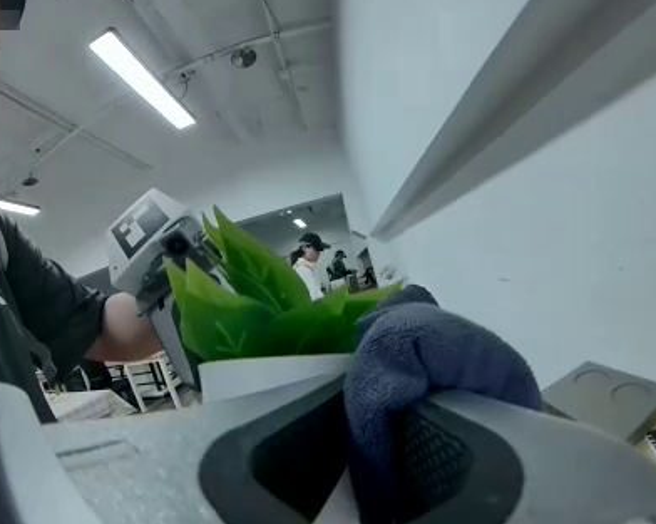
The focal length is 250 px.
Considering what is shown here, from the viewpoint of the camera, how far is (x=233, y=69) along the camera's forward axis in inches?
76.49

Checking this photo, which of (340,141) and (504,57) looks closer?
(504,57)

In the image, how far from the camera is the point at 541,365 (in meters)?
0.609

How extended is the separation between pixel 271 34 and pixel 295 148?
1570 millimetres

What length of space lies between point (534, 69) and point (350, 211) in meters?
2.663

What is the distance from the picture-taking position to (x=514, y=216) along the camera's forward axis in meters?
0.598

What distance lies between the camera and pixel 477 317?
1004mm

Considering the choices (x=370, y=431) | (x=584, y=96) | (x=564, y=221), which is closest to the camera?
(x=370, y=431)

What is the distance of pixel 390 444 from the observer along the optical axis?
0.261 ft

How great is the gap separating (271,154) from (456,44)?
9.886 feet

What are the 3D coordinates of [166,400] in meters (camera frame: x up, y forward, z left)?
(-2.093, 3.416, 2.520)

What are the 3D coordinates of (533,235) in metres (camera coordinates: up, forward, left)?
(0.070, 0.542, -0.544)

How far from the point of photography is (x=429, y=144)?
0.693 metres

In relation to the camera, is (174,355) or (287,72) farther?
(287,72)

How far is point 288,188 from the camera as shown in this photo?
10.071 feet

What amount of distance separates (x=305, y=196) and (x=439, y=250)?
2.118 m

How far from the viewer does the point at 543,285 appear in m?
0.547

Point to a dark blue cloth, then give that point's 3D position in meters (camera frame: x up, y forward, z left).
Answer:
[417, 349], at (-0.031, 0.084, -0.031)
